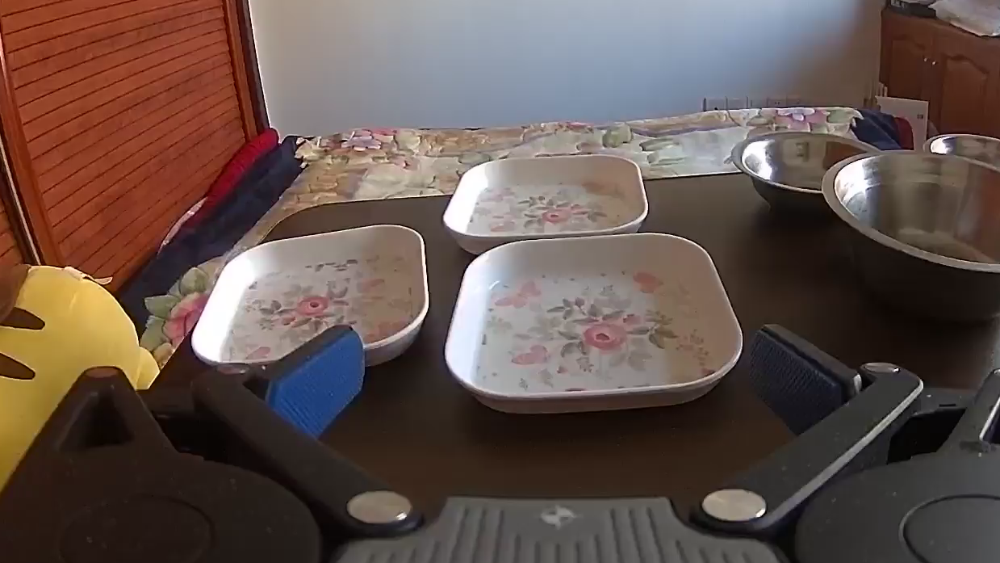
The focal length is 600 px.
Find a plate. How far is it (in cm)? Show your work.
Location: (588, 322)
Edges: (449, 332), (734, 315)
Apparent size = √((734 − 449)² + (332 − 315)²) = 286 px
Real size ≈ 15.1 cm
Distance = focal length × real size ÷ apparent size = 600 × 15.1 ÷ 286 = 31.7 cm
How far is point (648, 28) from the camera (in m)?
2.17
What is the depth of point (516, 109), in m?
2.27
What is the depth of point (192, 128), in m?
1.02
